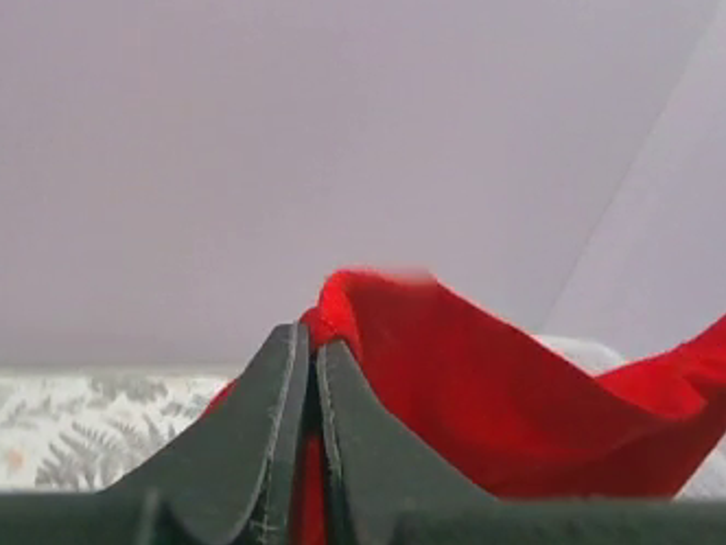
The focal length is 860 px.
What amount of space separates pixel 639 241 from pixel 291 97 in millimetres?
510

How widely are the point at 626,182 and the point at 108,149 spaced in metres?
0.664

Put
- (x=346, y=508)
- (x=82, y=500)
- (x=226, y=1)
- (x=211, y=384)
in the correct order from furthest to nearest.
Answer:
(x=211, y=384) → (x=226, y=1) → (x=346, y=508) → (x=82, y=500)

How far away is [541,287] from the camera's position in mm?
1171

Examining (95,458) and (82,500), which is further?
(95,458)

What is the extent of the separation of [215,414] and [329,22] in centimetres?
73.9

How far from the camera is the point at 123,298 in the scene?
0.871 meters

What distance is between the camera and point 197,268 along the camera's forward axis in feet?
2.919

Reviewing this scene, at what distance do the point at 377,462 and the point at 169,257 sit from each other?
2.637 ft

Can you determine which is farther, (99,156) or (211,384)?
(211,384)

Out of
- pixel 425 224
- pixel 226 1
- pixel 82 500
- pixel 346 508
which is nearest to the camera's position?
pixel 82 500

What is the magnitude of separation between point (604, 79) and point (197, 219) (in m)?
0.498

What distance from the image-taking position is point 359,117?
875 millimetres

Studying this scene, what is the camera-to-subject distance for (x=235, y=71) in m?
0.782

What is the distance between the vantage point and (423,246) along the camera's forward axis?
3.346 feet

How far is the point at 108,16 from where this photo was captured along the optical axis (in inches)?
27.58

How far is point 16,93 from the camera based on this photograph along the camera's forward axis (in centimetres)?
70.1

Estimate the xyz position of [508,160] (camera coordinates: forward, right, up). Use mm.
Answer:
(1005, 168, 130)

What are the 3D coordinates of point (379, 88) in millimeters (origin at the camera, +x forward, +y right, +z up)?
(865, 16, 186)

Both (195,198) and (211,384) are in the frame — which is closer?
(195,198)

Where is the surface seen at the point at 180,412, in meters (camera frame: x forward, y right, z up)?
(0.867, -0.186, -0.142)

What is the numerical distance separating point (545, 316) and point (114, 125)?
26.86 inches

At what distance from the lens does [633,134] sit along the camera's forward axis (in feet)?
3.532
